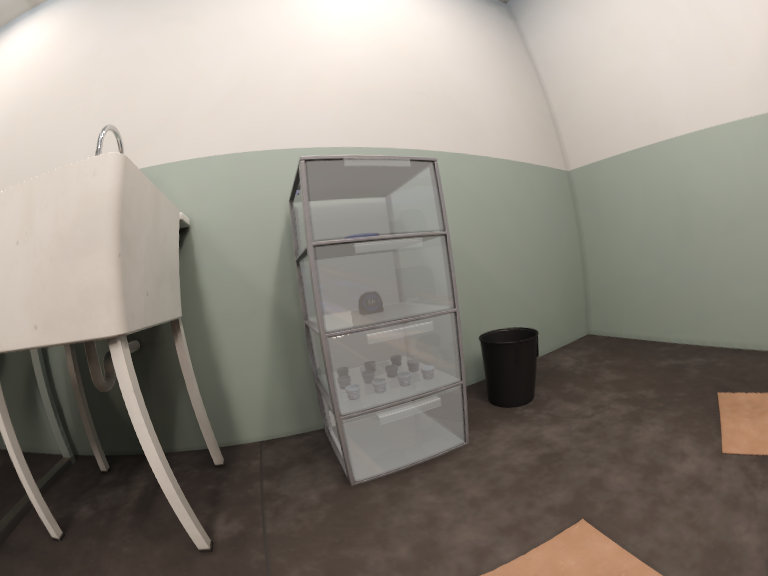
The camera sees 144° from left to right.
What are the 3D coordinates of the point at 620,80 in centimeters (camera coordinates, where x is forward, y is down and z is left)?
(111.2, -121.4, -138.4)

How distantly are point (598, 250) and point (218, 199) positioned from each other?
80.50 inches

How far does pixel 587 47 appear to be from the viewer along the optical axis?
1210mm

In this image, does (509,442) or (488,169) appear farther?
(488,169)

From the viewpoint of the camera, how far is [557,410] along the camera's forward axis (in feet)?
3.035

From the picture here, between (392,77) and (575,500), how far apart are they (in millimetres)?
1714

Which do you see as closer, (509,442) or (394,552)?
(394,552)

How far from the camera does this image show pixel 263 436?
3.330 feet

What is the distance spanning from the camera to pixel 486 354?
3.576 ft

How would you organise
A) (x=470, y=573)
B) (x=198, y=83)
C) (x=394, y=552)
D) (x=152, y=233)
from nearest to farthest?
(x=470, y=573) → (x=394, y=552) → (x=152, y=233) → (x=198, y=83)

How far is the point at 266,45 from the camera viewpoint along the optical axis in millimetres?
1005

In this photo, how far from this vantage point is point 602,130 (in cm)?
135.5

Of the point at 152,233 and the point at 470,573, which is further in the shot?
the point at 152,233

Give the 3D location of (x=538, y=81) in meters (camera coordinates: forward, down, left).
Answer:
(1.643, -1.473, -1.102)

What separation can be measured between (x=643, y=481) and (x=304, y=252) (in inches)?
42.23

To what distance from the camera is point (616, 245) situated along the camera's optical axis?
1.456 metres

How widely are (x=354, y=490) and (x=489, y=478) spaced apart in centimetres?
36.2

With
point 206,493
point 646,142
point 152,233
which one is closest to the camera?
point 152,233

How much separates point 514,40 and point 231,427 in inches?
113.16

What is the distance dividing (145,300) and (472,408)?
1.134 meters

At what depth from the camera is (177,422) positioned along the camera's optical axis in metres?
0.893

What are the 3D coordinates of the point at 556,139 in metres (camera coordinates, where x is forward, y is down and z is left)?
(1.658, -0.994, -1.155)

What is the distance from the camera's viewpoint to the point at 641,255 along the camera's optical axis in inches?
51.31
